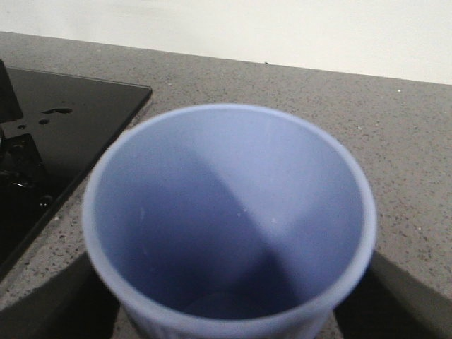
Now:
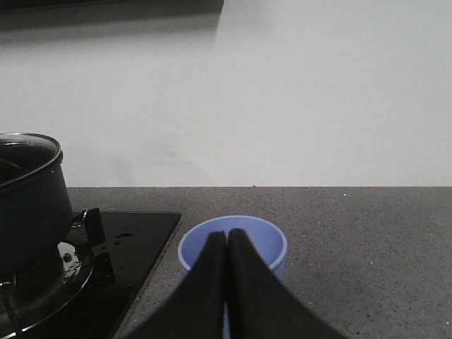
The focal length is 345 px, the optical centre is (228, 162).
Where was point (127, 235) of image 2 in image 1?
[64, 112]
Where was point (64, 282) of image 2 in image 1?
out of view
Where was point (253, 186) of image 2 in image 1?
[265, 63]
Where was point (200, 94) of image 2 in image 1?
out of view
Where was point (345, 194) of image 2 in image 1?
[399, 90]
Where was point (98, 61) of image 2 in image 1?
out of view
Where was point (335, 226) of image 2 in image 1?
[384, 137]
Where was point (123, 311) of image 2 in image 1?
[23, 241]
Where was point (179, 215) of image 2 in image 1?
[150, 91]
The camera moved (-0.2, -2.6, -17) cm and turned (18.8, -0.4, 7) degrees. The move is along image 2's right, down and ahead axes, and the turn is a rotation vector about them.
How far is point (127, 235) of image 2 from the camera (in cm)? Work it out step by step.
Match in image 1: (64, 112)
Lens distortion: small
Without the rotation = (64, 112) rotated by (-18.8, 0.4, -7) degrees = (66, 247)
Shift in x = 66 − 127 = -61 px
Pixels from centre = 66 − 228 = -162 px
Depth = (focal length × move right − pixels from centre × move ahead) ÷ shift = (345 × (-0.2) − (-162) × (-17)) ÷ (-61) = (-69 − 2754) ÷ (-61) = -2823 ÷ (-61) = 46.3 cm
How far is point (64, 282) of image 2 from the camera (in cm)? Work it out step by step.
Match in image 1: out of view, so can't triangulate
Depth ≈ 37.8 cm
